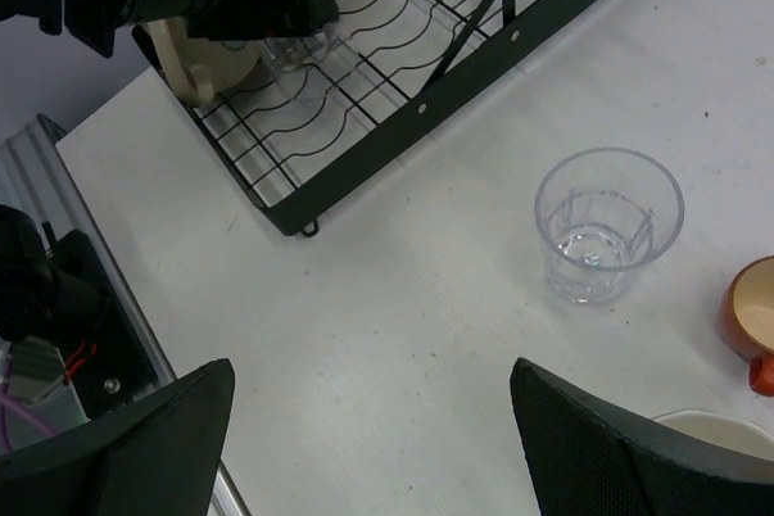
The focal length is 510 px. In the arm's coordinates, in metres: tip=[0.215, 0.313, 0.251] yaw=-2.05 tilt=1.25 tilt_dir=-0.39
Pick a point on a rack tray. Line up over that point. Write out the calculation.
Rack tray: pixel (424, 48)
Where the gripper would land: (458, 438)
Gap right in the image ≈ -0.009 m
Gap up in the image ≈ 0.351 m
Image right, in the arm's axes = (cos(yaw), sin(yaw)) = (cos(-2.05), sin(-2.05)) = (-0.461, -0.887)
Image up, in the arm's axes = (-sin(yaw), cos(yaw)) = (0.887, -0.461)
Move = gap right × image right + gap up × image up = -0.009 × (-0.461, -0.887) + 0.351 × (0.887, -0.461) = (0.315, -0.154) m
New position = tip + move = (0.215, 0.313) + (0.315, -0.154) = (0.530, 0.159) m
Length of the move = √(0.315² + (-0.154)²) = 0.351 m
Lined up already (within 0.02 m)? 0.351 ≥ 0.02, so no
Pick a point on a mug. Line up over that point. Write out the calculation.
Mug: pixel (746, 311)
Where the gripper would land: (458, 438)
Gap right in the image ≈ 0.190 m
Gap up in the image ≈ 0.070 m
Image right, in the arm's axes = (cos(yaw), sin(yaw)) = (cos(-2.05), sin(-2.05)) = (-0.461, -0.887)
Image up, in the arm's axes = (-sin(yaw), cos(yaw)) = (0.887, -0.461)
Move = gap right × image right + gap up × image up = 0.190 × (-0.461, -0.887) + 0.070 × (0.887, -0.461) = (-0.025, -0.201) m
New position = tip + move = (0.215, 0.313) + (-0.025, -0.201) = (0.190, 0.112) m
Length of the move = √((-0.025)² + (-0.201)²) = 0.203 m
Lined up already (within 0.02 m)? 0.203 ≥ 0.02, so no
